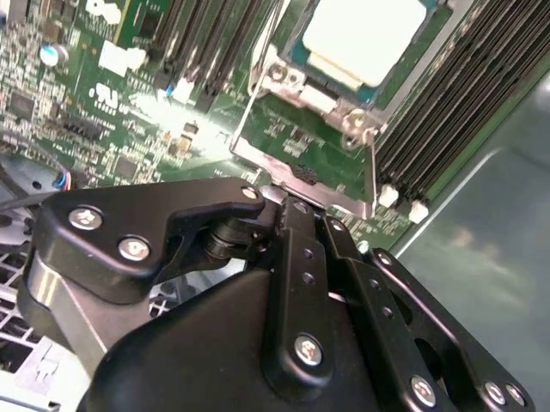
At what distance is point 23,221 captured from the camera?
8.90 inches

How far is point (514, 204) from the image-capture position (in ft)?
0.494

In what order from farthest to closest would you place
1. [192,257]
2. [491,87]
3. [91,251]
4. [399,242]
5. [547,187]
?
[399,242] → [491,87] → [547,187] → [192,257] → [91,251]

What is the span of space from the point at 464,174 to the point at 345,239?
0.342 ft

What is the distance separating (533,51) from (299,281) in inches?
6.51

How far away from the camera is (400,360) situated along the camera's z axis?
0.231ft

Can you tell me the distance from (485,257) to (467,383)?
97 mm

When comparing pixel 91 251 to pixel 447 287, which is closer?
pixel 91 251

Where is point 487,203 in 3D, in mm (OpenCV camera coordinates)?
(104, 0, 165)

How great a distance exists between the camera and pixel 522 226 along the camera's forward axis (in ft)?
0.469

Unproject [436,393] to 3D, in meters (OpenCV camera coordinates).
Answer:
(0.033, 0.038, 0.067)

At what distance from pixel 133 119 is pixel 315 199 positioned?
105mm

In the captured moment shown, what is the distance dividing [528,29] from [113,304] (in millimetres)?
198

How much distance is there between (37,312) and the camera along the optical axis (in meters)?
0.075

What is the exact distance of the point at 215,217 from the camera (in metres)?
0.101

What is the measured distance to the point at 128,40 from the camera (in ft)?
0.438

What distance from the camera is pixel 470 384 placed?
81mm

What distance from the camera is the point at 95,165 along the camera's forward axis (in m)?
0.190

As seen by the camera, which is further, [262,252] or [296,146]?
[296,146]

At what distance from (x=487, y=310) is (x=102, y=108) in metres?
0.242

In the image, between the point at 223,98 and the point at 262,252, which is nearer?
the point at 262,252

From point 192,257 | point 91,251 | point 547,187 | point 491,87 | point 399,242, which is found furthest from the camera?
point 399,242

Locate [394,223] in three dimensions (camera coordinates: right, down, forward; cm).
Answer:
(7.3, 1.2, 20.6)
